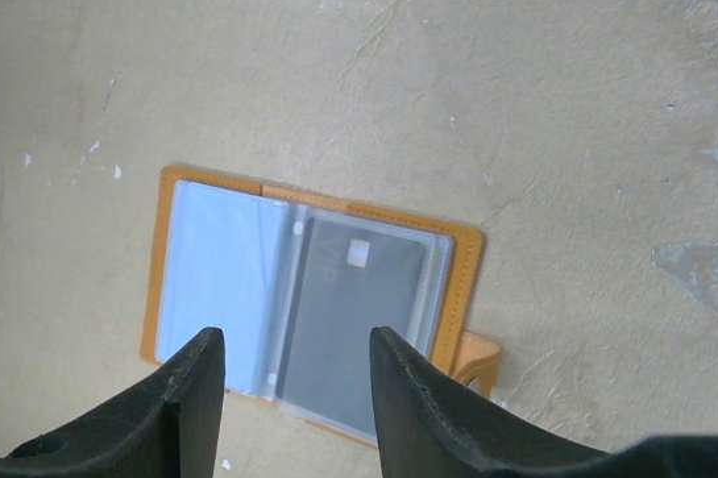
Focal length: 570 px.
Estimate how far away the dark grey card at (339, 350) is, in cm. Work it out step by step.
Physical size ≈ 8.9 cm
Endpoints: (324, 416), (368, 229)
Size in pixels = √((368 − 324)² + (416 − 229)²) = 192 px
Depth = focal length × physical size ÷ size in pixels = 570 × 8.9 ÷ 192 = 26.4 cm
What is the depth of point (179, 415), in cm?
9.3
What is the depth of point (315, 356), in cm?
26.4
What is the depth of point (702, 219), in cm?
19.4
